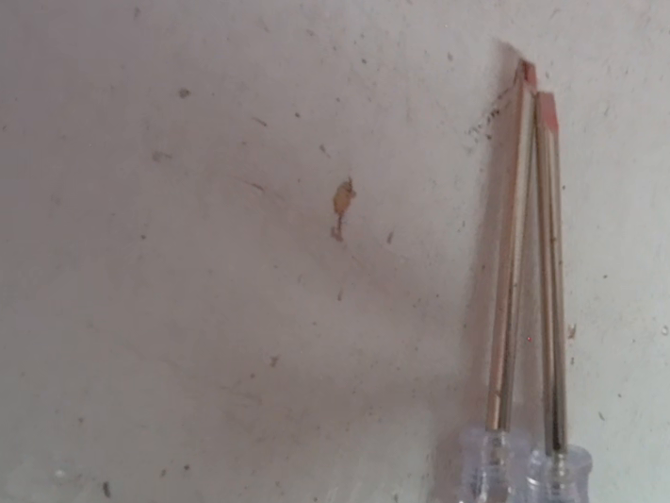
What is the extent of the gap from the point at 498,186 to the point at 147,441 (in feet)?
0.26

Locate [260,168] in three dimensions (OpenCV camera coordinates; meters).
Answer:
(-0.012, -0.014, 0.126)

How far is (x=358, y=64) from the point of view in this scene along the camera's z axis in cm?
12.8

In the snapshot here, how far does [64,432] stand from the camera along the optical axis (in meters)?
0.12

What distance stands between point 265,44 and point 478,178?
4.6 cm

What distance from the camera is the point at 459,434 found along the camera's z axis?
129mm

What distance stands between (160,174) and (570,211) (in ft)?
0.27

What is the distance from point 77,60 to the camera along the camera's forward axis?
12.3 cm

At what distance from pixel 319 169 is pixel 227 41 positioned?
26 millimetres

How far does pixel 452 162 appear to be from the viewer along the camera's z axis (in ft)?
0.43

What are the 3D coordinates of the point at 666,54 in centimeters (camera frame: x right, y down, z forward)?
(7.7, -4.4, 13.7)

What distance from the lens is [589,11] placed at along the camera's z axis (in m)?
0.13

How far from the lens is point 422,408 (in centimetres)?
12.9

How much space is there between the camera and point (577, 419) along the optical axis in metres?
0.13

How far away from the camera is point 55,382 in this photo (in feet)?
0.40

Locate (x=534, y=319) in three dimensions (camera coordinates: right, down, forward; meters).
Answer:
(0.044, 0.014, 0.132)

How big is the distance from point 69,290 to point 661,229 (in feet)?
0.40
